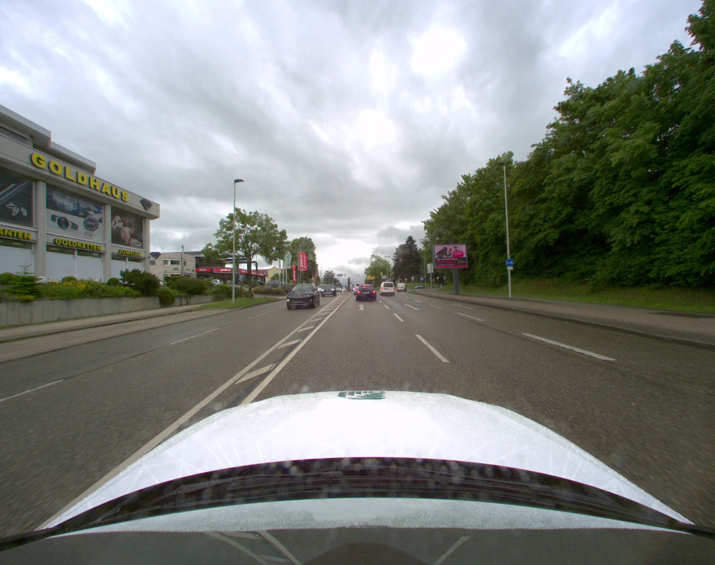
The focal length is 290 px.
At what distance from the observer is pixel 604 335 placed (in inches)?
318

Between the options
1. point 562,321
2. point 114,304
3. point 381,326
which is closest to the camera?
point 381,326

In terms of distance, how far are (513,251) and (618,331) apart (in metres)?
22.2

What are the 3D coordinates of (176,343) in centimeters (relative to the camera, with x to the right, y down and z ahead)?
(-521, 174, 834)

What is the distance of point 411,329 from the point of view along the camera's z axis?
948cm

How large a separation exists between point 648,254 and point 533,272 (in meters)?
12.3

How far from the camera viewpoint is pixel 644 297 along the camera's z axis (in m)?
15.6

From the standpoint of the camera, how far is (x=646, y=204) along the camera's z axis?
15.0 m

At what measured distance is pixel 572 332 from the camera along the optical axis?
28.2 ft

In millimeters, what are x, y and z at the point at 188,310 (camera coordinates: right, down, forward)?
(-11526, 1880, 19775)

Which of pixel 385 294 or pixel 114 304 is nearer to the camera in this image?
pixel 114 304

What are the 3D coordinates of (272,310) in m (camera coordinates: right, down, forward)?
(-5.58, 1.79, 19.06)

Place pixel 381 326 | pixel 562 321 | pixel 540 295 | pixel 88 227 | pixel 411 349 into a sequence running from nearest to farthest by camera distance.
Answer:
pixel 411 349
pixel 381 326
pixel 562 321
pixel 540 295
pixel 88 227

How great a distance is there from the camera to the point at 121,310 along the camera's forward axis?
19.9 metres

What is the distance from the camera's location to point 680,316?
999cm

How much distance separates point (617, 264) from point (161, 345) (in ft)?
76.2

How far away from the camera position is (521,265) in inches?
1056

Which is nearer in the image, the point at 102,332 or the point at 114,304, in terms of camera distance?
the point at 102,332

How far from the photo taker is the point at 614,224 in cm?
1672

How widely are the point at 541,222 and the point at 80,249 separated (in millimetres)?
35679

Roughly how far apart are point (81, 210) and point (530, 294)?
37.9 m

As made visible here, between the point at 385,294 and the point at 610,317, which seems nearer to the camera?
the point at 610,317

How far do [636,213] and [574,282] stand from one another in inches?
319
